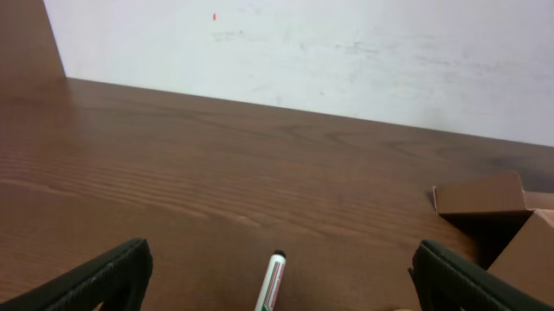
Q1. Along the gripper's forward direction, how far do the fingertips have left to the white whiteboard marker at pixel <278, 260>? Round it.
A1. 13 cm

